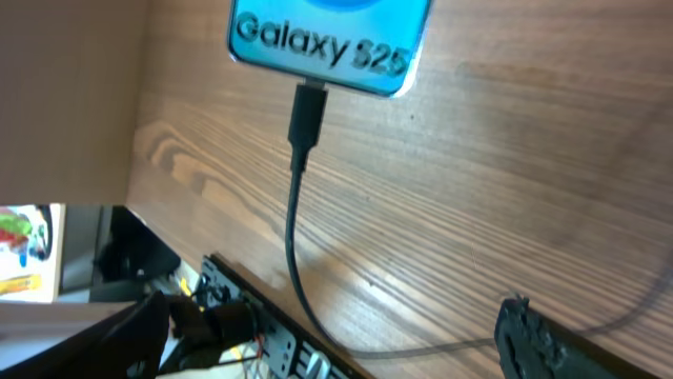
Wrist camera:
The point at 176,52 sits sixty-seven centimetres from the camera.
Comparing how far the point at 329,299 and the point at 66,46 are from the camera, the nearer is the point at 329,299.
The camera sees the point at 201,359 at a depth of thirty-nine centimetres.
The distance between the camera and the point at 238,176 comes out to fifty-five centimetres.
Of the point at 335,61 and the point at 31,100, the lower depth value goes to the point at 335,61.
